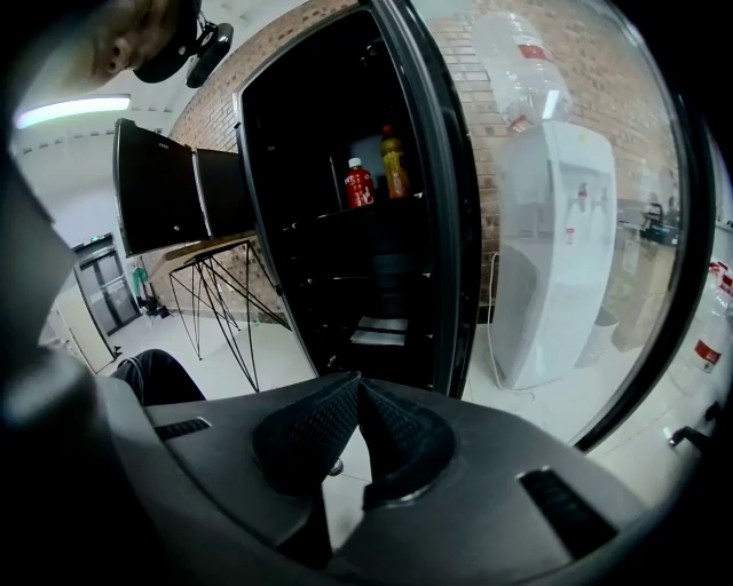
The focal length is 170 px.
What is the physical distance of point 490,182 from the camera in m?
0.628

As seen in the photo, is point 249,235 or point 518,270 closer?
point 518,270

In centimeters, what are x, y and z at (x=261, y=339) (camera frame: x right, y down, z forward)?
(-82.8, 41.1, 122.3)

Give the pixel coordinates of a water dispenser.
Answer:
(561,253)

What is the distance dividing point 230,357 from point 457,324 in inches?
58.57

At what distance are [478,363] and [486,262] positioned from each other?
1.650 ft

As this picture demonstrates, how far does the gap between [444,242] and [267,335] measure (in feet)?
4.789

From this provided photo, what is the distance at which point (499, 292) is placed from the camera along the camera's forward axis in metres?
0.629

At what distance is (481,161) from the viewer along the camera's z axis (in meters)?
0.604

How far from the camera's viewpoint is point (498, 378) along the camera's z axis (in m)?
0.593

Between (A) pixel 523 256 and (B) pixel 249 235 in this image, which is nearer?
(A) pixel 523 256

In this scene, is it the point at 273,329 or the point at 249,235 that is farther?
the point at 273,329

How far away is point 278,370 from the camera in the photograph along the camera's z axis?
92.0cm

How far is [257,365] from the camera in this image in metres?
0.973

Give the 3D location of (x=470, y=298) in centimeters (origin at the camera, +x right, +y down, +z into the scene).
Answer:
(11.7, 1.2, 17.7)

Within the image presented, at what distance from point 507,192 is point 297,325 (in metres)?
0.808

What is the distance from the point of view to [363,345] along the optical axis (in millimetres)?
581

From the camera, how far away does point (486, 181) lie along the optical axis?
633 mm
